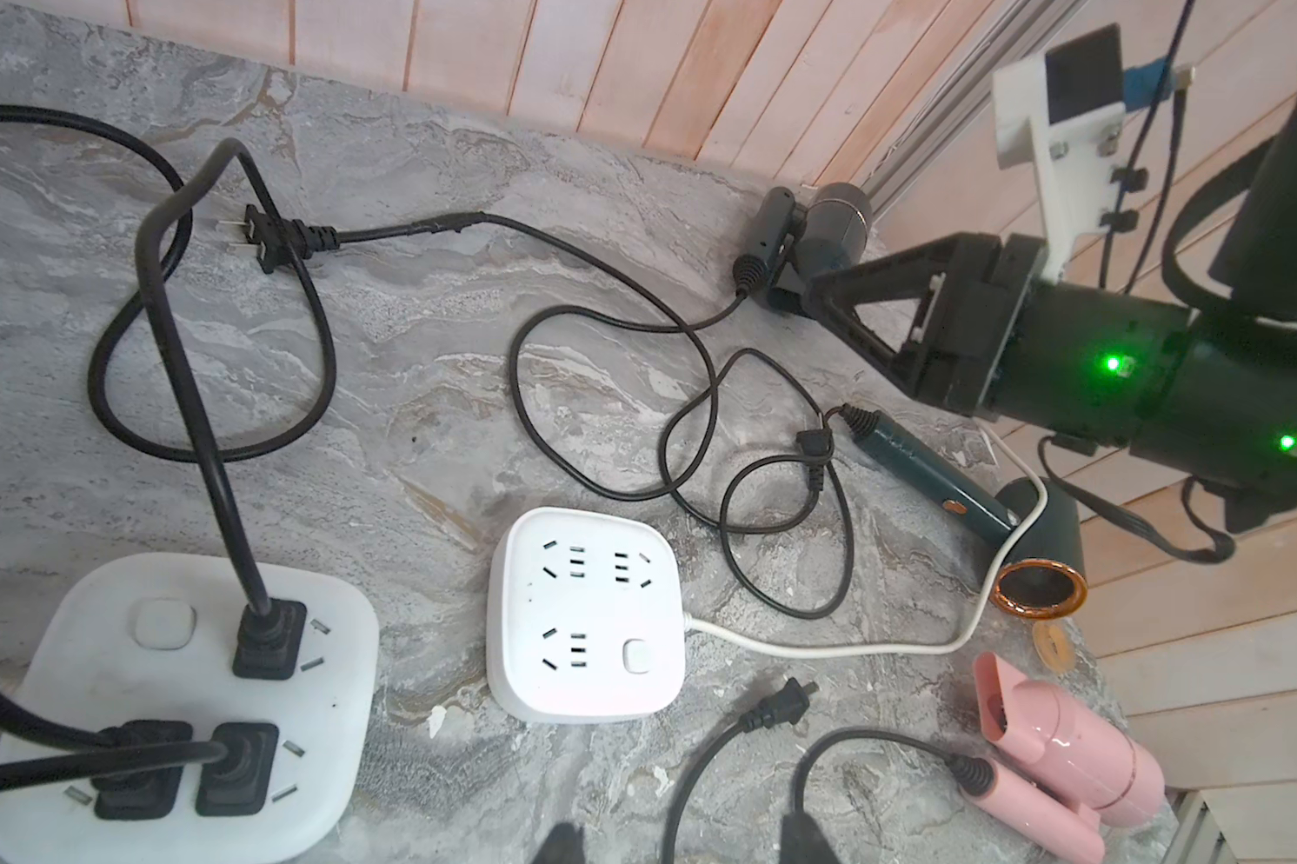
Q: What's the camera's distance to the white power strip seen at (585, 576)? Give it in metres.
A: About 0.291 m
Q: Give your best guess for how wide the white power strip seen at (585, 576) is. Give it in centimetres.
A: About 9.9 cm
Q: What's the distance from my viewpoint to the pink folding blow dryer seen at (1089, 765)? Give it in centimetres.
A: About 41.6 cm
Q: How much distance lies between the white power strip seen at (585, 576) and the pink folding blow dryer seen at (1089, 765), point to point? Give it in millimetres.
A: About 387 mm
